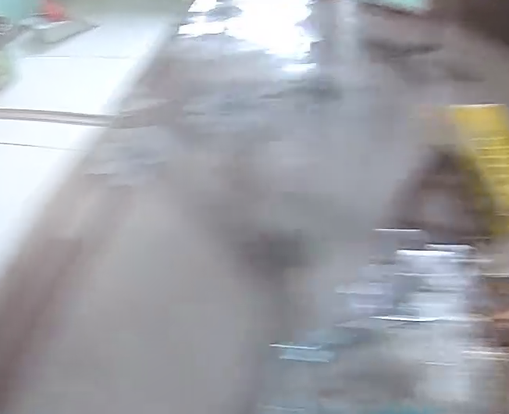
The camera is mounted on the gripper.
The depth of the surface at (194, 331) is 25.9 centimetres.
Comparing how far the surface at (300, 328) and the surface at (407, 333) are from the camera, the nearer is the surface at (407, 333).
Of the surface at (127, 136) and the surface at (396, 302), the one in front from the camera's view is the surface at (396, 302).
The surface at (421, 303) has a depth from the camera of 22.0 centimetres.
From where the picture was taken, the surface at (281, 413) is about 23.1 centimetres away.
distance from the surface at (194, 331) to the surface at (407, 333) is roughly 11.8 centimetres
